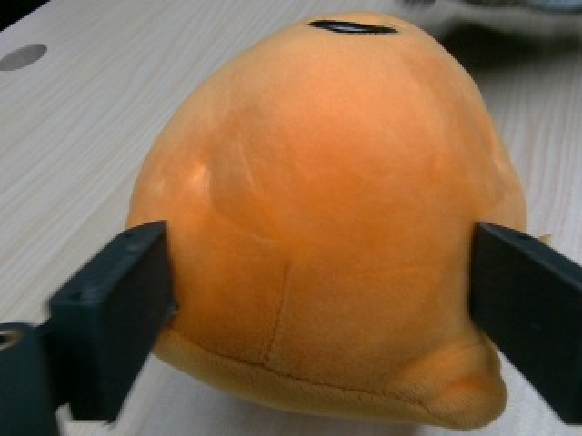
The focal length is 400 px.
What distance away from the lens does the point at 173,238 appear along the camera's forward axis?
0.091 m

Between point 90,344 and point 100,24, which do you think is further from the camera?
point 100,24

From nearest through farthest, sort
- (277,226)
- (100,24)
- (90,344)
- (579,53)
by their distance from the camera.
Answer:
(90,344) → (277,226) → (579,53) → (100,24)

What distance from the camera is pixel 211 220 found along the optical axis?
8.8cm

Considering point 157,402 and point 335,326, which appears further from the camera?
point 157,402

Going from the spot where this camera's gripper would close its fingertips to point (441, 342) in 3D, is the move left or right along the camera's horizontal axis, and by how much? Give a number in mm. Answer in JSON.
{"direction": "right", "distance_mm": 25}

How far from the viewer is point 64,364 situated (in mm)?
62

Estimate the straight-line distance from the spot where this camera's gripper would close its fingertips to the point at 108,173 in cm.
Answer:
19.4

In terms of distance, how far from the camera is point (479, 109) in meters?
0.101

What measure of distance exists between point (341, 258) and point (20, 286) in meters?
0.200

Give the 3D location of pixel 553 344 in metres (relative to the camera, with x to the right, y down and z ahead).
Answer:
(0.046, 0.022, 0.070)

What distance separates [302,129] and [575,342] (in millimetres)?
62

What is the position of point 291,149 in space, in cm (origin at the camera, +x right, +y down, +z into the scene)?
(0.0, -1.4, 8.3)

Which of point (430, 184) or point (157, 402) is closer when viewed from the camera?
point (430, 184)

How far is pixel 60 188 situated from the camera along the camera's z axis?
25.3 centimetres

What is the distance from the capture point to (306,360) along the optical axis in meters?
0.087

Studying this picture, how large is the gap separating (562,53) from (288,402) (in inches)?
11.72

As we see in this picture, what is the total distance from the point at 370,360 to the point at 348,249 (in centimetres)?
2.5

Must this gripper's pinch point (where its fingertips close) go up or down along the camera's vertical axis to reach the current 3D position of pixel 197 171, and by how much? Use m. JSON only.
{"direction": "up", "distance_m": 0.017}

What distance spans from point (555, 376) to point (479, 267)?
0.026m

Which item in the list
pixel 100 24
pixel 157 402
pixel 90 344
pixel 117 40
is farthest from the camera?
pixel 100 24

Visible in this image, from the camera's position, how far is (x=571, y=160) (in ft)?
0.685

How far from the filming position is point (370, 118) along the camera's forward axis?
0.084 metres

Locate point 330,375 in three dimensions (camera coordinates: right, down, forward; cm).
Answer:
(0.9, 3.5, 8.8)

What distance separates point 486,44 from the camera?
0.938 ft

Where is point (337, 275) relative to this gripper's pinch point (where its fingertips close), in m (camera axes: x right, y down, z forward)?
(0.002, 0.006, -0.028)
